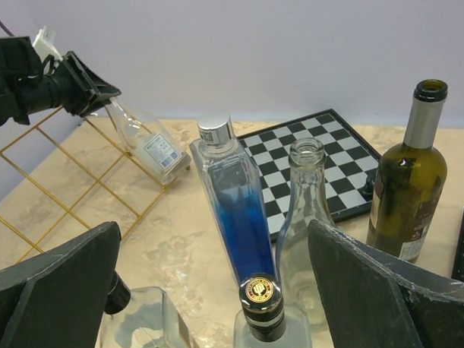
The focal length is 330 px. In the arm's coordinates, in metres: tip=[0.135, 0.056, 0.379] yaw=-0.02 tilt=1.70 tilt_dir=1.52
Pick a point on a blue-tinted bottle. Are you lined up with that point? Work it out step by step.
Blue-tinted bottle: at (228, 172)
Spot straight below the gripper: below the picture
Offset right in the picture ≈ -0.002 m
Offset up in the picture ≈ 0.175 m
Picture right, in the arm's axes = (cos(yaw), sin(yaw)) = (cos(-0.02), sin(-0.02)) = (1.000, -0.020)
Picture up, in the arm's axes = (-sin(yaw), cos(yaw)) = (0.020, 1.000)
Move = offset right × picture right + offset up × picture up = -0.002 × (1.000, -0.020) + 0.175 × (0.020, 1.000) = (0.001, 0.175) m
Target = tip + move = (0.135, 0.056) + (0.001, 0.175) = (0.136, 0.231) m
Distance to move = √(0.001² + 0.175²) = 0.175 m
Lined up (within 0.02 m)? 0.175 ≥ 0.02, so no
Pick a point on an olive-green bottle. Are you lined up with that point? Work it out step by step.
Olive-green bottle: at (412, 167)
Spot straight below the gripper: below the picture
Offset right in the picture ≈ 0.198 m
Offset up in the picture ≈ 0.199 m
Picture right, in the arm's axes = (cos(yaw), sin(yaw)) = (cos(-0.02), sin(-0.02)) = (1.000, -0.020)
Picture up, in the arm's axes = (-sin(yaw), cos(yaw)) = (0.020, 1.000)
Move = offset right × picture right + offset up × picture up = 0.198 × (1.000, -0.020) + 0.199 × (0.020, 1.000) = (0.202, 0.195) m
Target = tip + move = (0.135, 0.056) + (0.202, 0.195) = (0.337, 0.251) m
Distance to move = √(0.202² + 0.195²) = 0.281 m
Lined up (within 0.02 m)? 0.281 ≥ 0.02, so no
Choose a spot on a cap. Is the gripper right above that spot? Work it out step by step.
Cap: at (213, 123)
Spot straight below the gripper: below the picture
Offset right in the picture ≈ -0.007 m
Offset up in the picture ≈ 0.191 m
Picture right, in the arm's axes = (cos(yaw), sin(yaw)) = (cos(-0.02), sin(-0.02)) = (1.000, -0.020)
Picture up, in the arm's axes = (-sin(yaw), cos(yaw)) = (0.020, 1.000)
Move = offset right × picture right + offset up × picture up = -0.007 × (1.000, -0.020) + 0.191 × (0.020, 1.000) = (-0.003, 0.191) m
Target = tip + move = (0.135, 0.056) + (-0.003, 0.191) = (0.132, 0.247) m
Distance to move = √((-0.003)² + 0.191²) = 0.191 m
Lined up (within 0.02 m)? 0.191 ≥ 0.02, so no
